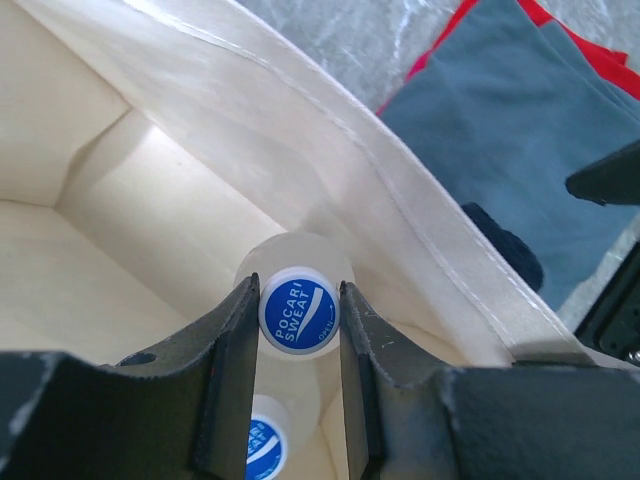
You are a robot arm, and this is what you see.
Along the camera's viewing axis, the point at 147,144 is 36 centimeters out.
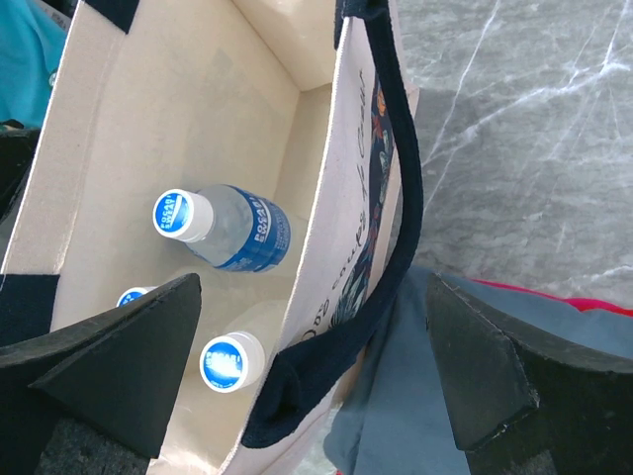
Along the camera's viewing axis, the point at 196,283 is 15 centimeters out.
